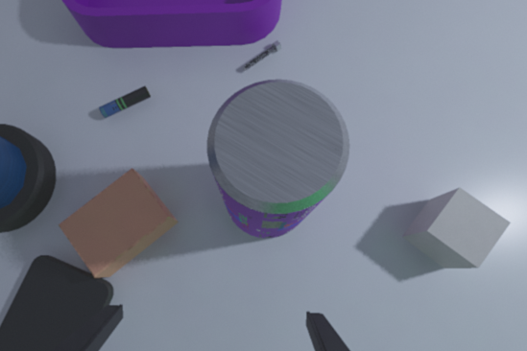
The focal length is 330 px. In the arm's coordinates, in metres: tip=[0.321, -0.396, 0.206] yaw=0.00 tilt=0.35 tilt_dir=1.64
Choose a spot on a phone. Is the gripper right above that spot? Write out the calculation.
Phone: pixel (35, 331)
Where the gripper would land: (233, 291)
Offset right in the picture: about -0.149 m
Offset up in the picture: about -0.034 m
Picture right, in the arm's axes = (cos(yaw), sin(yaw)) = (cos(0.00), sin(0.00)) = (1.000, 0.000)
Picture up, in the arm's axes = (-sin(yaw), cos(yaw)) = (0.000, 1.000)
Move = offset right * picture right + offset up * picture up = -0.149 * (1.000, 0.000) + (-0.034) * (0.000, 1.000) = (-0.149, -0.034) m
Target = tip + move = (0.321, -0.396) + (-0.149, -0.034) = (0.172, -0.430) m
Distance to move = sqrt((-0.149)^2 + (-0.034)^2) = 0.153 m
Lined up (within 0.02 m)? 0.153 >= 0.02, so no
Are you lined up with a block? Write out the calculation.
Block: pixel (117, 224)
Where the gripper would land: (233, 291)
Offset right in the picture: about -0.085 m
Offset up in the picture: about 0.046 m
Picture right, in the arm's axes = (cos(yaw), sin(yaw)) = (cos(0.00), sin(0.00)) = (1.000, 0.000)
Picture up, in the arm's axes = (-sin(yaw), cos(yaw)) = (0.000, 1.000)
Move = offset right * picture right + offset up * picture up = -0.085 * (1.000, 0.000) + 0.046 * (0.000, 1.000) = (-0.085, 0.046) m
Target = tip + move = (0.321, -0.396) + (-0.085, 0.046) = (0.236, -0.350) m
Distance to move = sqrt((-0.085)^2 + 0.046^2) = 0.097 m
Lined up (within 0.02 m)? 0.097 >= 0.02, so no
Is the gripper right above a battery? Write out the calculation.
Battery: pixel (125, 102)
Where the gripper would land: (233, 291)
Offset right in the picture: about -0.097 m
Offset up in the picture: about 0.154 m
Picture right, in the arm's axes = (cos(yaw), sin(yaw)) = (cos(0.00), sin(0.00)) = (1.000, 0.000)
Picture up, in the arm's axes = (-sin(yaw), cos(yaw)) = (0.000, 1.000)
Move = offset right * picture right + offset up * picture up = -0.097 * (1.000, 0.000) + 0.154 * (0.000, 1.000) = (-0.097, 0.154) m
Target = tip + move = (0.321, -0.396) + (-0.097, 0.154) = (0.224, -0.242) m
Distance to move = sqrt((-0.097)^2 + 0.154^2) = 0.182 m
Lined up (within 0.02 m)? 0.182 >= 0.02, so no
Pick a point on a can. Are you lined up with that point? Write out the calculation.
Can: pixel (276, 154)
Where the gripper would land: (233, 291)
Offset right in the picture: about 0.024 m
Offset up in the picture: about 0.068 m
Picture right, in the arm's axes = (cos(yaw), sin(yaw)) = (cos(0.00), sin(0.00)) = (1.000, 0.000)
Picture up, in the arm's axes = (-sin(yaw), cos(yaw)) = (0.000, 1.000)
Move = offset right * picture right + offset up * picture up = 0.024 * (1.000, 0.000) + 0.068 * (0.000, 1.000) = (0.024, 0.068) m
Target = tip + move = (0.321, -0.396) + (0.024, 0.068) = (0.345, -0.328) m
Distance to move = sqrt(0.024^2 + 0.068^2) = 0.072 m
Lined up (within 0.02 m)? 0.072 >= 0.02, so no
